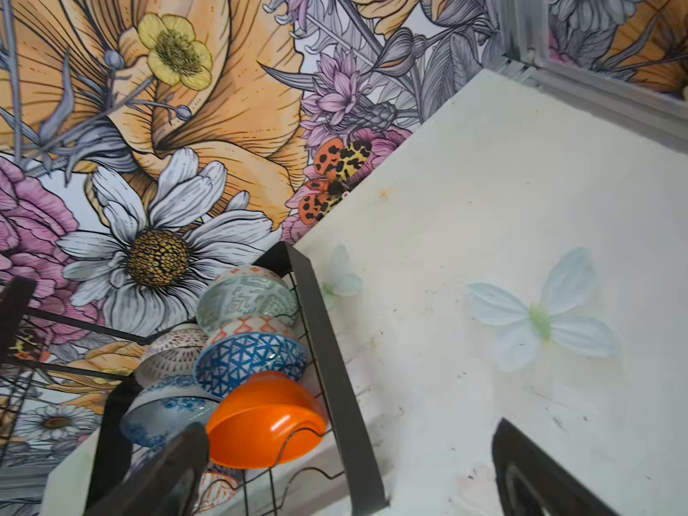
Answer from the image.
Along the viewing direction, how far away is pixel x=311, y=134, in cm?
39.8
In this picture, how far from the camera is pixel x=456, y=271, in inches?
11.8
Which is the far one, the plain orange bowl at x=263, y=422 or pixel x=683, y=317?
plain orange bowl at x=263, y=422
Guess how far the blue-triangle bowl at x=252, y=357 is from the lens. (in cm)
29.1
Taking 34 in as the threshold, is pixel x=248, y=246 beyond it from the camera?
no
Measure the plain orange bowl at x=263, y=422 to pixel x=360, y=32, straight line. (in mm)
414
